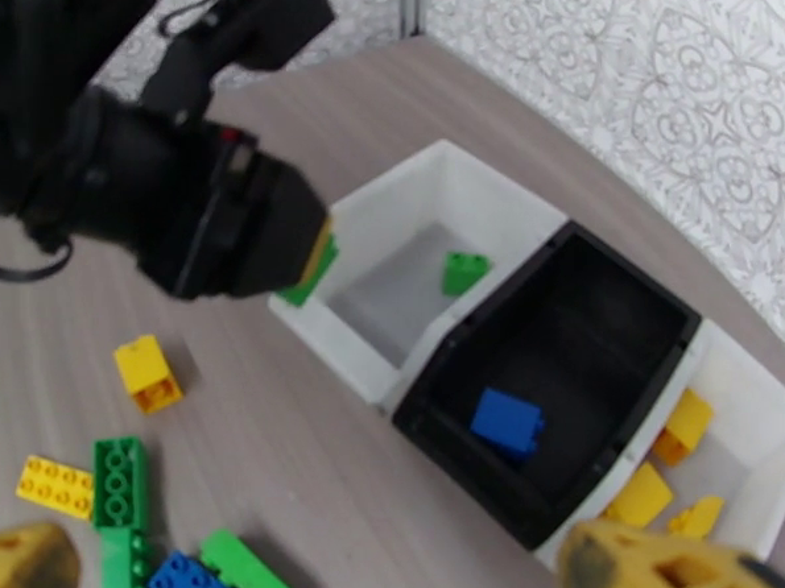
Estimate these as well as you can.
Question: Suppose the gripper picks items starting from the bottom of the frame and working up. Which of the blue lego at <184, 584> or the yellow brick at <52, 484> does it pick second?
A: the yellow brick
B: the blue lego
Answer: A

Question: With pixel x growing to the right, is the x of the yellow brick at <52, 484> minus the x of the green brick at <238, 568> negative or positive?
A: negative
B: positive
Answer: A

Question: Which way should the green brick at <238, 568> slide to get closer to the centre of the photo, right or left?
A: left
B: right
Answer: B

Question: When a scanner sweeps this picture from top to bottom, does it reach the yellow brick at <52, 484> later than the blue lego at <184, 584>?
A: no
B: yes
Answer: A

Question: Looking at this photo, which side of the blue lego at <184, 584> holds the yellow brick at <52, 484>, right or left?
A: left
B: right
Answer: A

